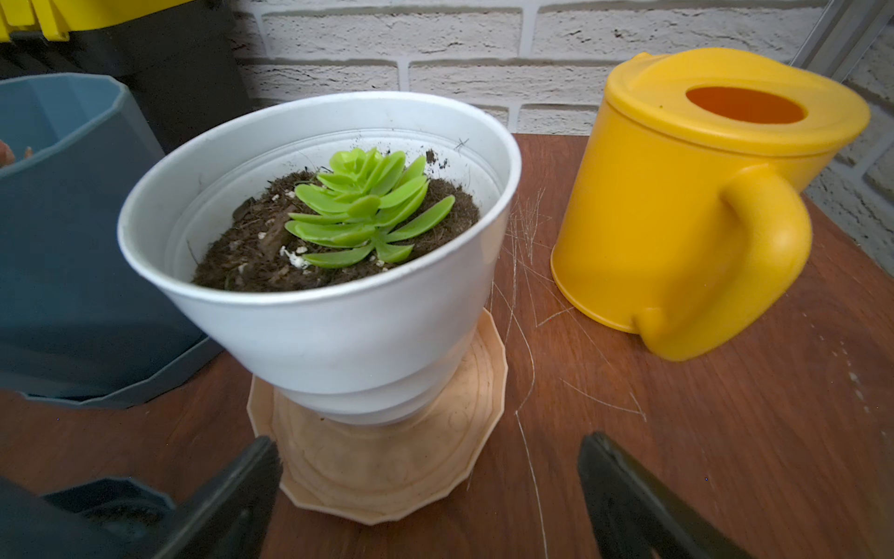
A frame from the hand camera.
(1) I need to line up with the white pot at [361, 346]. How far sideways (millimetres)?
Solution: Something like 19 mm to the left.
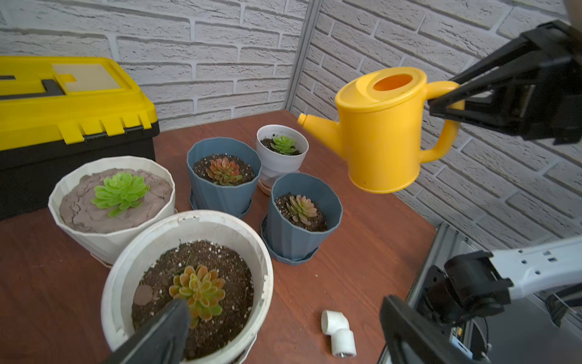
(2) I need to line up with the white pot at [106, 245]. How far sideways (millimetres)?
Solution: Something like 228 mm to the left.
